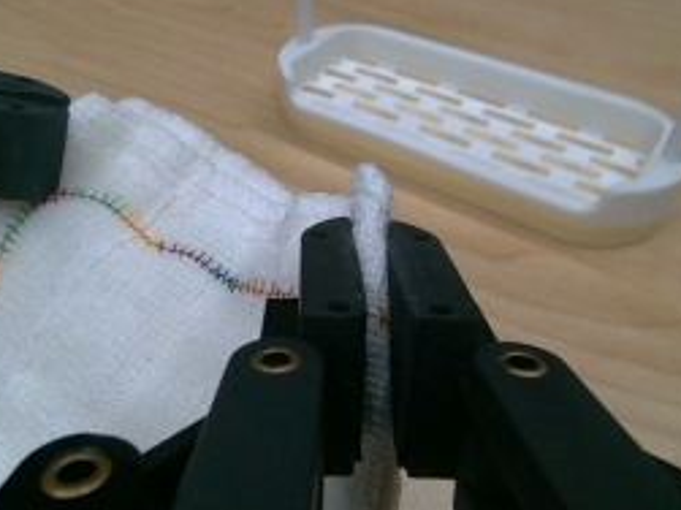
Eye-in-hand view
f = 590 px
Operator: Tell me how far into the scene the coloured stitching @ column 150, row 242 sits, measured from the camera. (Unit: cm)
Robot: Roughly 13.3 centimeters.
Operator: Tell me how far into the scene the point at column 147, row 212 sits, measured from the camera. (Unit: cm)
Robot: Roughly 14.1 centimeters.
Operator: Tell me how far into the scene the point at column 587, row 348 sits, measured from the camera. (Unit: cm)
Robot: Roughly 18.0 centimeters.
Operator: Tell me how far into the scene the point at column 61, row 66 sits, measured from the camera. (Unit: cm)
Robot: Roughly 29.8 centimeters.
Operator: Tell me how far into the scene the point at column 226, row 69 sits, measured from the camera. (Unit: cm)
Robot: Roughly 29.8 centimeters.
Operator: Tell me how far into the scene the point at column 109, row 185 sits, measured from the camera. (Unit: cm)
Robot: Roughly 14.5 centimeters.
